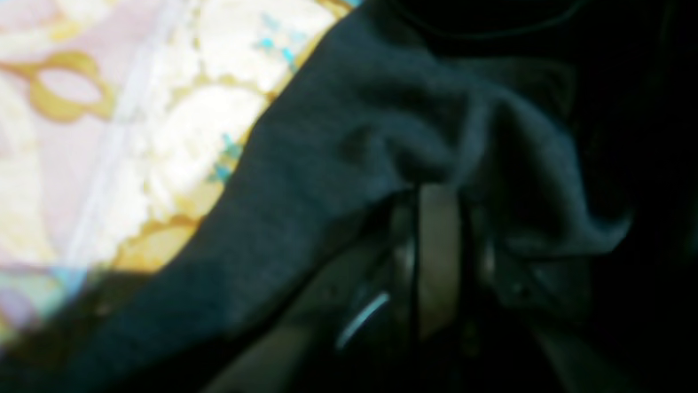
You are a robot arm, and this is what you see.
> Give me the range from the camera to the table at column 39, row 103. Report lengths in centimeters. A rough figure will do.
9
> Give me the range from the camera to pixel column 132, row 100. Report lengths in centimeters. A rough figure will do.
9
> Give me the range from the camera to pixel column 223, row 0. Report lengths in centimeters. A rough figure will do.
10
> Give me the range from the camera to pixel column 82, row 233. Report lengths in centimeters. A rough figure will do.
9
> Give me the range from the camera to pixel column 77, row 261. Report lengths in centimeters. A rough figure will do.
8
